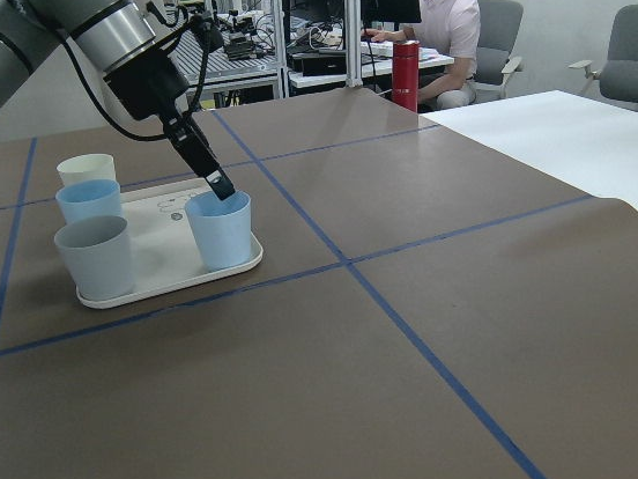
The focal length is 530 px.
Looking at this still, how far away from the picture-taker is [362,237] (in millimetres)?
714

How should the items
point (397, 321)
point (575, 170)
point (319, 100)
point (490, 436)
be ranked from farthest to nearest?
point (319, 100) > point (575, 170) > point (397, 321) > point (490, 436)

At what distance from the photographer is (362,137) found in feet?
3.53

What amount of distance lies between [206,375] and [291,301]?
0.443 ft

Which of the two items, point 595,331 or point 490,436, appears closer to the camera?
point 490,436

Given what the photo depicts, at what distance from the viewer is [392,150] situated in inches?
39.05

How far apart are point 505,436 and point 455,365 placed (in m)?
0.09

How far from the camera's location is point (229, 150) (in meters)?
1.05

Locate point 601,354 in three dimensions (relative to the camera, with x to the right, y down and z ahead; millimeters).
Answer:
(262, 107, 492)

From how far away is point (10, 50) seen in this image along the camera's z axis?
53.2 cm

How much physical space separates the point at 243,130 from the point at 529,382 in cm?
85.7

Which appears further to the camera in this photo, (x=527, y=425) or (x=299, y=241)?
(x=299, y=241)

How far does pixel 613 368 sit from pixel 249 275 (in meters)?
0.40

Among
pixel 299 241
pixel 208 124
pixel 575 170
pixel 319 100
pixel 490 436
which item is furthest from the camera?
pixel 319 100

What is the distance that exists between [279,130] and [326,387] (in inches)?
30.19

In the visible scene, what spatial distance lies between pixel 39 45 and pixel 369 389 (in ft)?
1.55

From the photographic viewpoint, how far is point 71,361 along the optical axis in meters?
0.53

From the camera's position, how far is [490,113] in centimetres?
150.1

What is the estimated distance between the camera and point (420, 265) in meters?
0.65

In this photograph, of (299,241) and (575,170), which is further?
(575,170)

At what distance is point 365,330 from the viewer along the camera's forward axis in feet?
1.78

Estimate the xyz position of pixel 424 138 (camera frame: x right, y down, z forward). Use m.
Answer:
(0.207, -0.198, 1.045)

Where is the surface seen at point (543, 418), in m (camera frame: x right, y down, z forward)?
(0.183, 0.146, 0.432)
